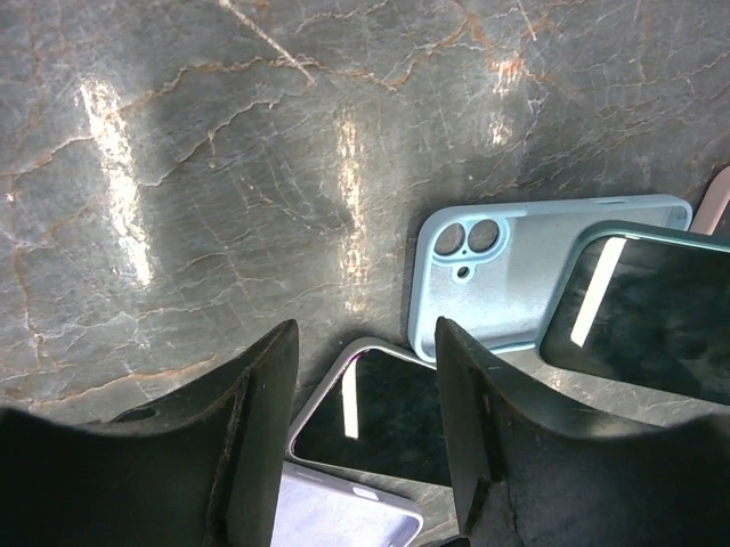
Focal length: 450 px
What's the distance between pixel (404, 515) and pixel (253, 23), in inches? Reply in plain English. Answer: Taking depth into account, pixel (404, 515) and pixel (253, 23) are 10.2 inches apart.
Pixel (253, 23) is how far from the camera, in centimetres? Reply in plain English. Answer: The range from the camera to pixel (253, 23) is 14.0 centimetres.
